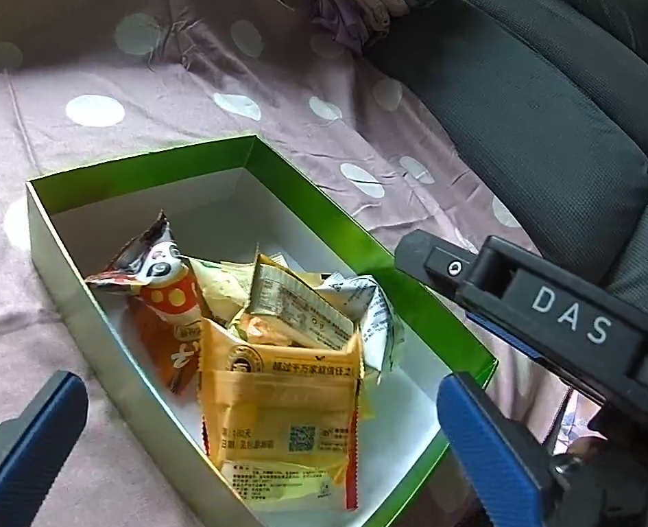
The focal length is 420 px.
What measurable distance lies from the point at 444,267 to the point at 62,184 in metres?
0.228

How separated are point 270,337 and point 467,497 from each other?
21.2 centimetres

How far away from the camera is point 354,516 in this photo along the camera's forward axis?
22.8 centimetres

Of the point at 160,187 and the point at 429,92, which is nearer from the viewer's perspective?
the point at 160,187

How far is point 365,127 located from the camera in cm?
70.8

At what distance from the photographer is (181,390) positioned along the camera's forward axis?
235 millimetres

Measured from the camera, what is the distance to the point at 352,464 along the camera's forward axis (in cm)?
23.7

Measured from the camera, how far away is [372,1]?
0.736 m

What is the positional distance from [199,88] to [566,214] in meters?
0.646

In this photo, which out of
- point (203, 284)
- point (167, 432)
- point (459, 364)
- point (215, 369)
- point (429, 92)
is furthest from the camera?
point (429, 92)

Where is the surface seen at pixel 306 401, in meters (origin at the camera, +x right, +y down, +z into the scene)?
(-0.007, 0.069, 0.202)

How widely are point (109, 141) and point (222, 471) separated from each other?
327 millimetres

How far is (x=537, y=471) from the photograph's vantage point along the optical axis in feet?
0.233

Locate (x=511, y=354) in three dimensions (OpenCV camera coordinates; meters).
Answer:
(0.215, 0.102, 0.437)

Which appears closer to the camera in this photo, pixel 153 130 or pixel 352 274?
pixel 352 274

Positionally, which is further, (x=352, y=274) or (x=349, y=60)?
(x=349, y=60)

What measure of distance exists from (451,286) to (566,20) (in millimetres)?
977

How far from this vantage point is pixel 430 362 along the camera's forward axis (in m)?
0.311

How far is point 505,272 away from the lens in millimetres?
107

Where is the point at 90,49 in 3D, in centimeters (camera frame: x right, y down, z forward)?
(-30.8, -29.4, 45.1)

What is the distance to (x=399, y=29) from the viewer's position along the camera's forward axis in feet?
2.686

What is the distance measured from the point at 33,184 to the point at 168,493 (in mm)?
197

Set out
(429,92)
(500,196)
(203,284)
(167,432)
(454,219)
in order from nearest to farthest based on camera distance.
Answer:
(167,432)
(203,284)
(454,219)
(500,196)
(429,92)
